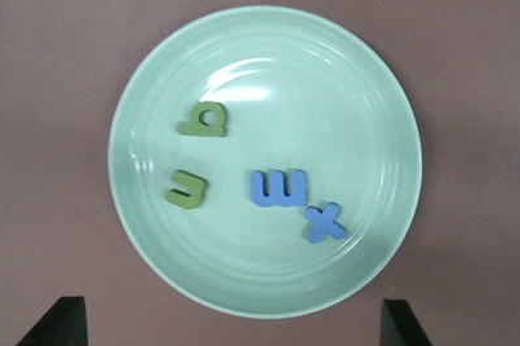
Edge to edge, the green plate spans 0.199 m.
